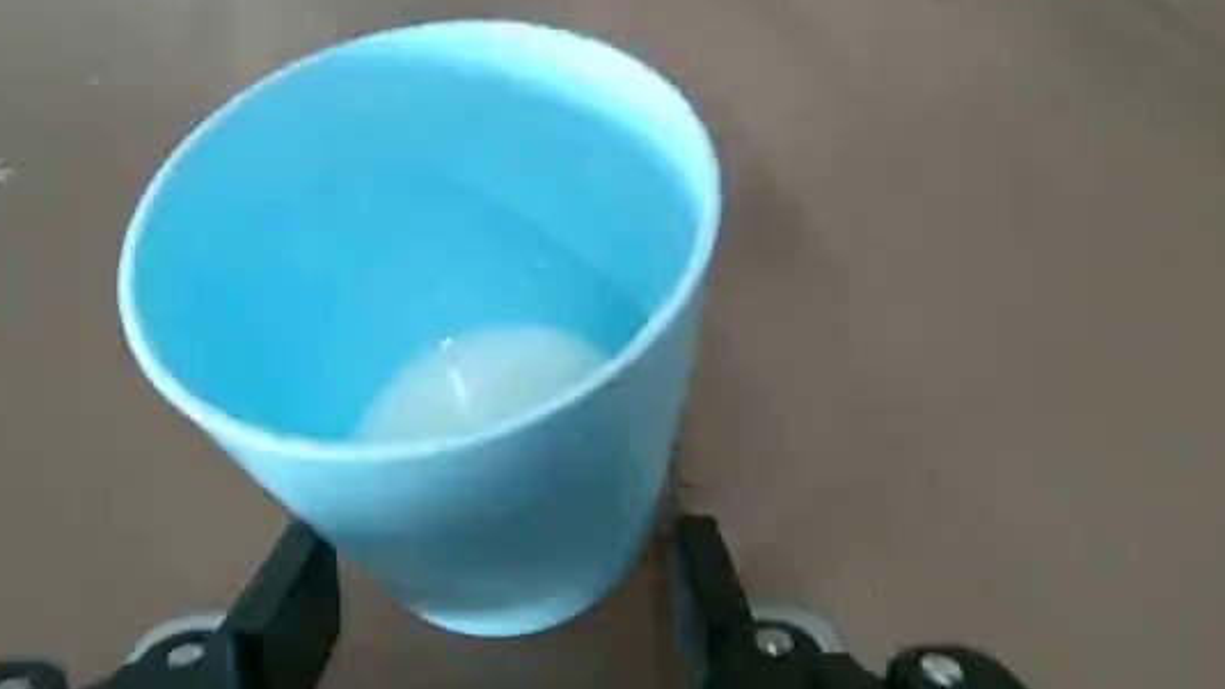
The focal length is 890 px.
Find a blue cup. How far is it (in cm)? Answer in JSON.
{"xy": [433, 301], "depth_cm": 16.6}
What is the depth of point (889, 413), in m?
0.179
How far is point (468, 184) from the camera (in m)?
0.147
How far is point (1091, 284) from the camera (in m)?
0.195
